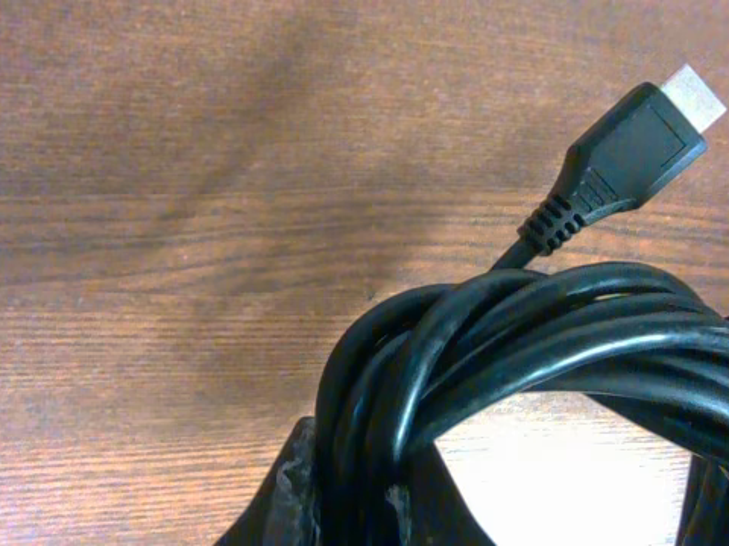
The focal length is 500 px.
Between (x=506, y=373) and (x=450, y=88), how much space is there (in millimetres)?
161

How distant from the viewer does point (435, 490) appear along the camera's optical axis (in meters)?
0.067

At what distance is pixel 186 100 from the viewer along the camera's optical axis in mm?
188

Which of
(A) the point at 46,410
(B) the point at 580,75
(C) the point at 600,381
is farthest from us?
(B) the point at 580,75

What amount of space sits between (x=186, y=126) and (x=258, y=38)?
4.7 centimetres

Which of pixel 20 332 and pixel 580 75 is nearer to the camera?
pixel 20 332

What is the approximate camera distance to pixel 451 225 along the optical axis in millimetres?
203

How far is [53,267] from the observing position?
0.171 m

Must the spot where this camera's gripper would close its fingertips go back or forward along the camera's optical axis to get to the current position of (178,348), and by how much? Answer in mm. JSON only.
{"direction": "forward", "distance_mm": 81}

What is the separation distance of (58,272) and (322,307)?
9.2 cm

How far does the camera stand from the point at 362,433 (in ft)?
0.288

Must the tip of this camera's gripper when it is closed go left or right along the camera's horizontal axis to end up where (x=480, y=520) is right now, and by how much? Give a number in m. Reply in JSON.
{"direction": "right", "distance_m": 0.044}

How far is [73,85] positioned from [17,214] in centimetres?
5.1

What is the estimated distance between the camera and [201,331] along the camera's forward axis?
178 millimetres

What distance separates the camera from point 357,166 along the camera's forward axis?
199 mm

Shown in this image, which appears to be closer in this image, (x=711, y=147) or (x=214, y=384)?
(x=214, y=384)

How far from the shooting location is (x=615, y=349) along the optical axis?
0.284 feet

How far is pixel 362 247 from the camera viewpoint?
0.638ft

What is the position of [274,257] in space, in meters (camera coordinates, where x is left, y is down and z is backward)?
(0.034, -0.006, -0.187)

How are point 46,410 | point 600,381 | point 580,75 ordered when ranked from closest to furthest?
point 600,381 → point 46,410 → point 580,75

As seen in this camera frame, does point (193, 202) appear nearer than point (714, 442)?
No

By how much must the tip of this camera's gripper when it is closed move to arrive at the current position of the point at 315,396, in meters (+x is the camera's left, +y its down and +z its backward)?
(0.019, 0.012, -0.088)

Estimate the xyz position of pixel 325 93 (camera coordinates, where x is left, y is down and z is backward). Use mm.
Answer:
(16, -73, -200)

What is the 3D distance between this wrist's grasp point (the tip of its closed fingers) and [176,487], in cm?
10.7

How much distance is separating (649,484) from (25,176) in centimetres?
27.3

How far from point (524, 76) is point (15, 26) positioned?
20.3cm

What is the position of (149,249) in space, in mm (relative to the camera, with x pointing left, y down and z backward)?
(77, -8, -178)
